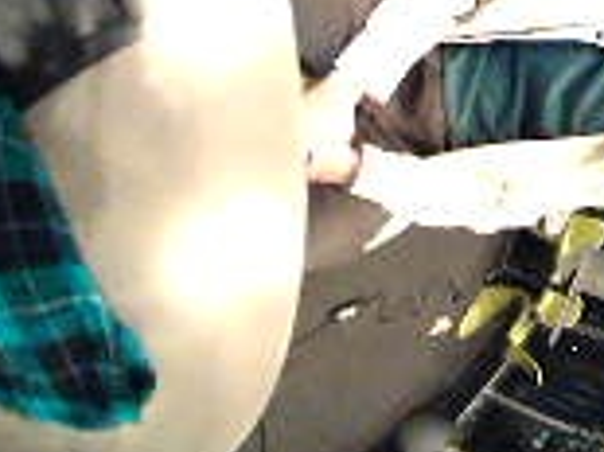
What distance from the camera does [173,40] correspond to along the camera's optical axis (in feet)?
0.424

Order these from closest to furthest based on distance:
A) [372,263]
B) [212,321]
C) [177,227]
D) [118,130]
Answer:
[118,130]
[177,227]
[212,321]
[372,263]

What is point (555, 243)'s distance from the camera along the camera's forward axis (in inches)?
87.39

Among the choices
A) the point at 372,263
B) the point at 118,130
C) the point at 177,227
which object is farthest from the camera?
the point at 372,263

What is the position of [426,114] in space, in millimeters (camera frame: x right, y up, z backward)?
(202, 167, -423)

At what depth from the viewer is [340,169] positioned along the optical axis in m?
0.458

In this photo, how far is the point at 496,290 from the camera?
2250 mm

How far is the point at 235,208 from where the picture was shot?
0.618 feet

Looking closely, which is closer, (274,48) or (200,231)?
(274,48)

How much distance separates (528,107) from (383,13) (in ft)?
0.888

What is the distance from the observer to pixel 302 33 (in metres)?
0.318

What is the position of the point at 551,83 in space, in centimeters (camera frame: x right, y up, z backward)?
(35.8, 16.5, -29.2)

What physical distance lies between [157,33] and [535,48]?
1.543ft

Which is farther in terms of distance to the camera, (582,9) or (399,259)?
(399,259)

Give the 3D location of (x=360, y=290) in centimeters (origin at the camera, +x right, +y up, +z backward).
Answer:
(27.2, -32.3, -150.0)

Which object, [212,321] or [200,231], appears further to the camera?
[212,321]

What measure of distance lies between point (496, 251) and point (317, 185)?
2.403 meters

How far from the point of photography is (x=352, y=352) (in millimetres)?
1694

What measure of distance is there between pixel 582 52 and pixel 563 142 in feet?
0.455

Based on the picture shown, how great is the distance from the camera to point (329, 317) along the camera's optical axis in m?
1.475

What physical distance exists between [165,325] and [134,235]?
0.068 metres

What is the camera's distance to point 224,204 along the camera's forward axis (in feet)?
0.602

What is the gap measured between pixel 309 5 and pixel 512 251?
313.8cm
